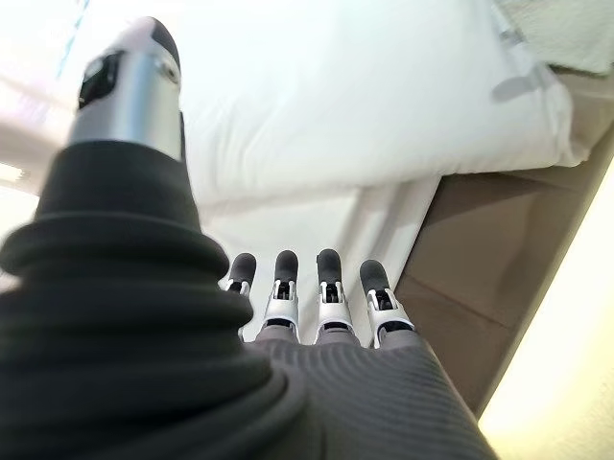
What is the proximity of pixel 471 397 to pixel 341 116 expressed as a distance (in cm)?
46.7

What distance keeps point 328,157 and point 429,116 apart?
13.8 centimetres

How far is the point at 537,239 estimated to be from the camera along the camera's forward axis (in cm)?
40.0

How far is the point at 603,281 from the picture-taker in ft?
1.555

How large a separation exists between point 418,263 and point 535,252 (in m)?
0.160

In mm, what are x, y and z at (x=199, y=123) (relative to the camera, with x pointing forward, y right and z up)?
(613, -173, 237)

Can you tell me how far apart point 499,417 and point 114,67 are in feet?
2.457

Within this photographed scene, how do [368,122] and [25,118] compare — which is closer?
[368,122]

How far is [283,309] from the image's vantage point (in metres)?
0.138

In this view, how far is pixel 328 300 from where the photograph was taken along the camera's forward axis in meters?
0.150

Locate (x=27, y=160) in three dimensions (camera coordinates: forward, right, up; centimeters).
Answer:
(239.4, -211.9, 61.5)

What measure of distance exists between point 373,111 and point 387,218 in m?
0.177

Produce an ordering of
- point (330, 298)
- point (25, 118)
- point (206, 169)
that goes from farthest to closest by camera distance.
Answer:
1. point (25, 118)
2. point (206, 169)
3. point (330, 298)

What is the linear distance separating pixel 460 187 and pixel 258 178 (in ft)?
1.119

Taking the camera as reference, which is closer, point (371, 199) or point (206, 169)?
point (371, 199)

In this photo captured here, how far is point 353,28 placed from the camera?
41.0 cm

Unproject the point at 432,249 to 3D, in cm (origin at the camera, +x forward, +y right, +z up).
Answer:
(49.3, 26.3, -2.8)

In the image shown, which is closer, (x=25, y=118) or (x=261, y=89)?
(x=261, y=89)

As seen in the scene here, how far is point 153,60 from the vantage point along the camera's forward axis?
69 millimetres

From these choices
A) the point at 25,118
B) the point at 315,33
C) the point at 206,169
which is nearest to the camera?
the point at 315,33

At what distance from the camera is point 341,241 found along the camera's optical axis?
1.552 feet

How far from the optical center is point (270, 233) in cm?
59.1

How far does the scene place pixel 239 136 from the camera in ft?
1.750
